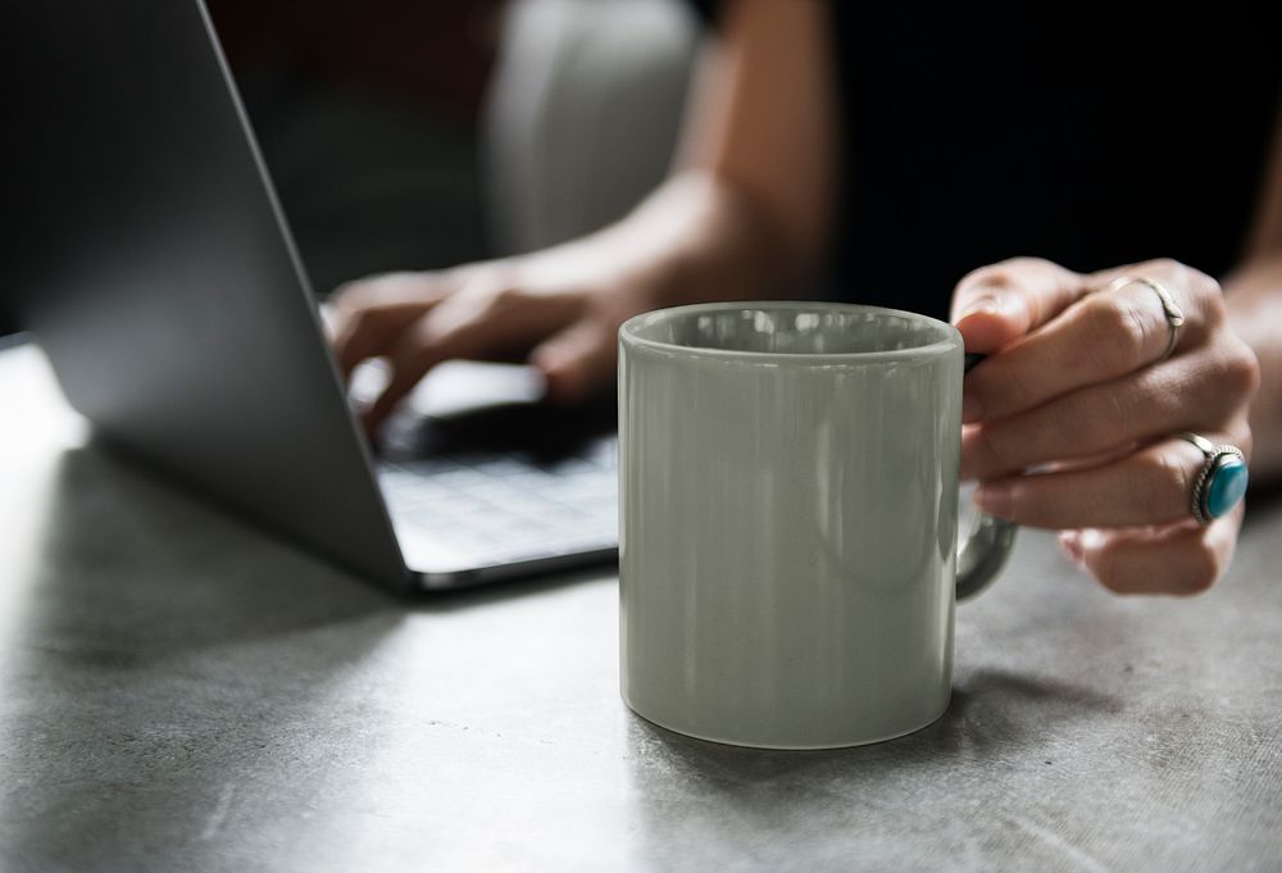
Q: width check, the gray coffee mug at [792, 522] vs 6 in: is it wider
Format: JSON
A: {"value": false}
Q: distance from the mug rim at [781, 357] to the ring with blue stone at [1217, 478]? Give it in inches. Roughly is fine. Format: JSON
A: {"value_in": 6}
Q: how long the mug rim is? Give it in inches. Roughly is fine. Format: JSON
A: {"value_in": 3}
